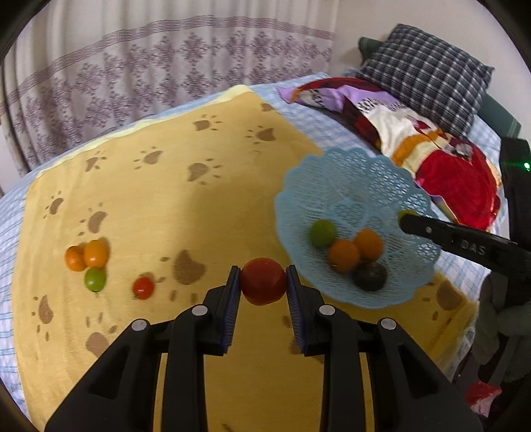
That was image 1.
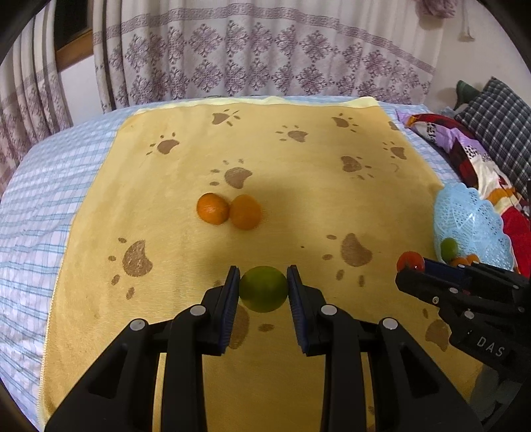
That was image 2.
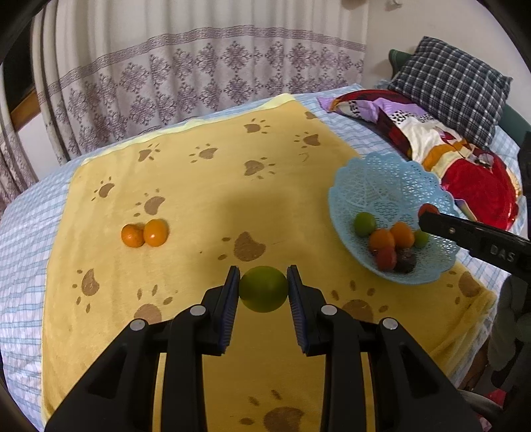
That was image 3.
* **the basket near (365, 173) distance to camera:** 29 centimetres
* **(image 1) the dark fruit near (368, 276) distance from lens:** 19 centimetres
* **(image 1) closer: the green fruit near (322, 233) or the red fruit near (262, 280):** the red fruit
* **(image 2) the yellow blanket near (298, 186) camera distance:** 28 centimetres
